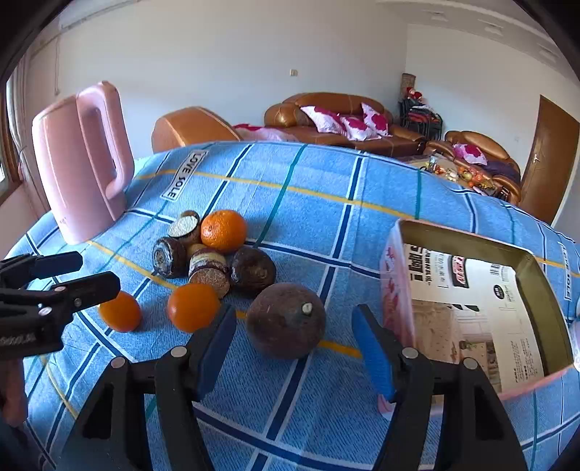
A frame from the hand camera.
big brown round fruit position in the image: (286, 320)
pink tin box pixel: (395, 290)
